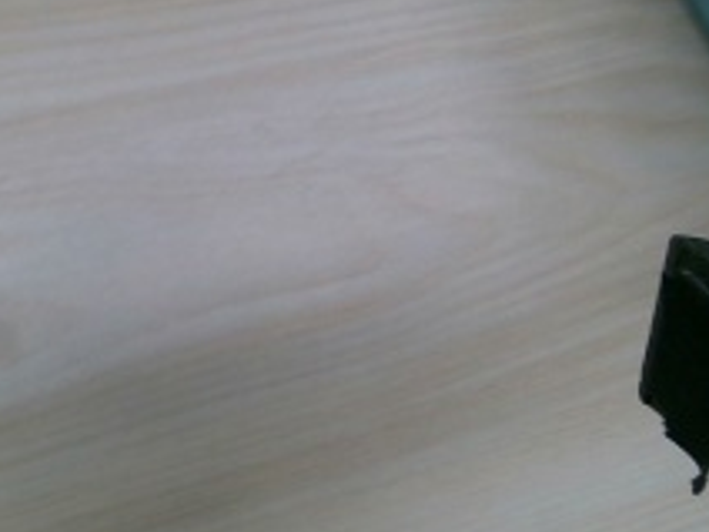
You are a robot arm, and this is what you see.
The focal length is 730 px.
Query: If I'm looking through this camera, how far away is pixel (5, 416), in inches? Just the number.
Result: 5.8
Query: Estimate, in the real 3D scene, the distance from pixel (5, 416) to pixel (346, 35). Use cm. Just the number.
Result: 13.1
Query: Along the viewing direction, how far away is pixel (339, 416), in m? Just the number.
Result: 0.168
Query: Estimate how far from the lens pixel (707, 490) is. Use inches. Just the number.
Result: 7.3
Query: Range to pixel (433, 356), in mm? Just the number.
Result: 178
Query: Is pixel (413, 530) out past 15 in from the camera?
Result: no
